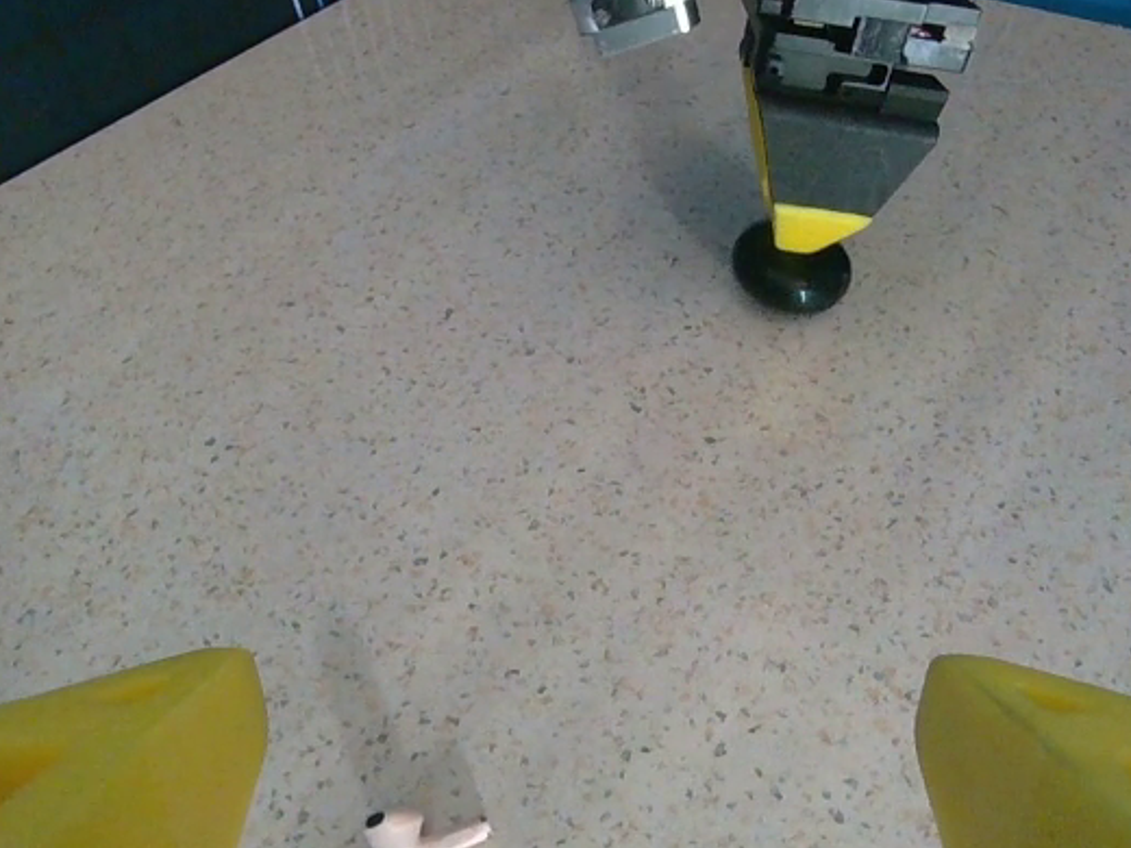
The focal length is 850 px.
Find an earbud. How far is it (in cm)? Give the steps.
Location: (390, 831)
Endpoints: (366, 836), (488, 836)
Span in the image = 488 - 366 = 122 px
True span ≈ 3.2 cm
Depth = focal length * true span / span in the image = 850 * 3.2 / 122 = 22.3 cm
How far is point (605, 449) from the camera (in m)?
0.31
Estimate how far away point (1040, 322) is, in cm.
33.7
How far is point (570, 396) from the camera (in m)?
0.33
